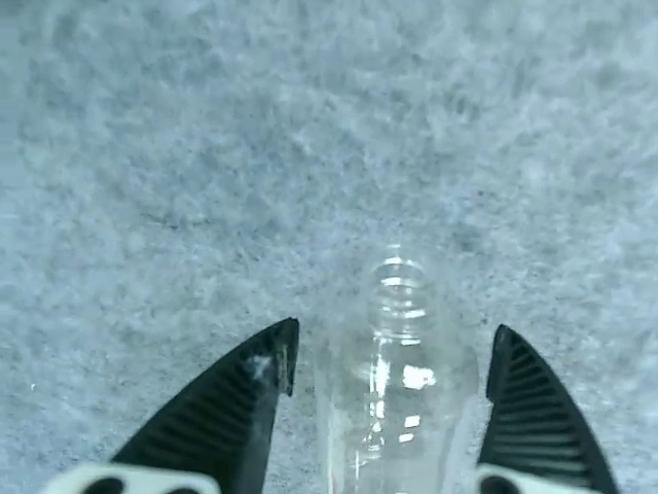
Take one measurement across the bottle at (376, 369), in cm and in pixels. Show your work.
Physical size: about 5.0 cm
Endpoints: (315, 369), (477, 369)
Size in pixels = 477 - 315 = 162 px
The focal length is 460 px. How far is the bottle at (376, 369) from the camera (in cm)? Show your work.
Distance from the camera = focal length * physical size / size in pixels = 460 * 5.0 / 162 = 14.2 cm
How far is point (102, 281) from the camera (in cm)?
14.8
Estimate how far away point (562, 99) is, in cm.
9.6
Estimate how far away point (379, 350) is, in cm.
13.6
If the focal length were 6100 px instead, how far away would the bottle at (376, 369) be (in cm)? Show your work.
Distance from the camera = focal length * physical size / size in pixels = 6100 * 5.0 / 162 = 188.3 cm
